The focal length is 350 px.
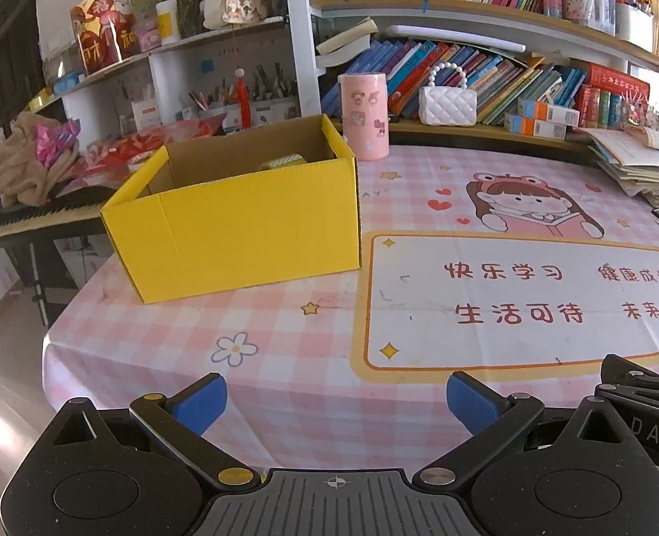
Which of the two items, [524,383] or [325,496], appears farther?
[524,383]

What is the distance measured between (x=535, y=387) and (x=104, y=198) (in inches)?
30.05

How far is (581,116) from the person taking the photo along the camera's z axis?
2.010 feet

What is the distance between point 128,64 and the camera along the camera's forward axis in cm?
73.4

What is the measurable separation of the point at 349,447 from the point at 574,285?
28.5 centimetres

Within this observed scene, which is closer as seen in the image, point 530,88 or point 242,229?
point 242,229

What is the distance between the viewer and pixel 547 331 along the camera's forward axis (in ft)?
0.853

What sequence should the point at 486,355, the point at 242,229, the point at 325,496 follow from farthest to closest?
the point at 242,229 > the point at 486,355 > the point at 325,496

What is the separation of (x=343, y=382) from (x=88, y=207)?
2.204 ft

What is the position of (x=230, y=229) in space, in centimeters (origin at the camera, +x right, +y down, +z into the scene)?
(-9.0, -3.6, 30.3)

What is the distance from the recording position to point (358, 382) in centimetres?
24.4

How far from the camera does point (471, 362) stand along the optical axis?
24.7 cm

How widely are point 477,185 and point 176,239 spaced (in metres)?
0.449

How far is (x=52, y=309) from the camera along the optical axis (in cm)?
98.1

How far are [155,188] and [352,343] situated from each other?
1.037ft

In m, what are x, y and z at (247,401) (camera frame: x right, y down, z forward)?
(-0.067, 0.106, 0.257)

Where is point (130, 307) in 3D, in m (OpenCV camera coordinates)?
(-0.222, 0.041, 0.336)

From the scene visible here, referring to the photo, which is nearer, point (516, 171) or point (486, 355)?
point (486, 355)

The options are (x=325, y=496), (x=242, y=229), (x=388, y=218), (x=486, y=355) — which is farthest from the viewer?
(x=388, y=218)

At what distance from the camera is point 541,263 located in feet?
1.107

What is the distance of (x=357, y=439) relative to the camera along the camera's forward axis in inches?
10.03

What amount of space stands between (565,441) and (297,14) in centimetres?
75.4

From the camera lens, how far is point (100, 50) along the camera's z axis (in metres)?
0.623
